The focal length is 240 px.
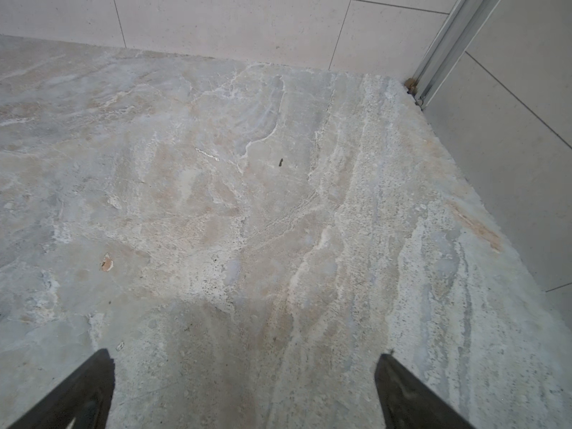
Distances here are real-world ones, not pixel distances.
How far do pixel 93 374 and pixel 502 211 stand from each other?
384 millimetres

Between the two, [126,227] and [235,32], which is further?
[235,32]

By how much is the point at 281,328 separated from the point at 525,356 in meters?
0.163

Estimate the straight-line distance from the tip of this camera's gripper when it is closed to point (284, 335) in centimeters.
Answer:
6.2

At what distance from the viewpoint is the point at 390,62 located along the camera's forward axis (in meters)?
0.399

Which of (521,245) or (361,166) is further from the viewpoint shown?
(521,245)

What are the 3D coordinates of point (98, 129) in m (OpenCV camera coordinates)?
(-0.183, -0.078, 0.216)

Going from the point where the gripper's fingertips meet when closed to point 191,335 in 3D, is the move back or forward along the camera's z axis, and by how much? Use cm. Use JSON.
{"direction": "forward", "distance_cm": 4.5}

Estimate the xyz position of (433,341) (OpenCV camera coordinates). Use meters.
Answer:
(0.095, 0.078, 0.169)

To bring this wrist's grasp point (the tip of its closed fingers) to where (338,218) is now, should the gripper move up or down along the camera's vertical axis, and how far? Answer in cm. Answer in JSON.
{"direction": "up", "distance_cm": 5.0}

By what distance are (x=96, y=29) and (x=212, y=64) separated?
0.505ft

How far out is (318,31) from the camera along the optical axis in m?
0.351

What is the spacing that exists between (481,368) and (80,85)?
0.428m

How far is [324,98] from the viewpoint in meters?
0.325

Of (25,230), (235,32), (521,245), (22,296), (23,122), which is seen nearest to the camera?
(22,296)

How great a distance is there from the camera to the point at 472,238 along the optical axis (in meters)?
0.232

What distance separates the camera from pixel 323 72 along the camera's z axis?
369 millimetres

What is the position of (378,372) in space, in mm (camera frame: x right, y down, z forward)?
(33, 55, 93)

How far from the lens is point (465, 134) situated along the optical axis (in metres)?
0.348

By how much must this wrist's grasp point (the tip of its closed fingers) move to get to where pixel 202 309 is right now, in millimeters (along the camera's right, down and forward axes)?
(-40, 3, 55)

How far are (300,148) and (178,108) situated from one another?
140 mm

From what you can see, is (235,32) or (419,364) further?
(235,32)

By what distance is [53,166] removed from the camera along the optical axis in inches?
7.17

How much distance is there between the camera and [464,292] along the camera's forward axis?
0.197m

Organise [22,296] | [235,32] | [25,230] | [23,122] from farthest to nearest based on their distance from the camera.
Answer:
[235,32] > [23,122] > [25,230] > [22,296]

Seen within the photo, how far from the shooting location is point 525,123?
11.47 inches

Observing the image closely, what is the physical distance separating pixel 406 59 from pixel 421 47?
21mm
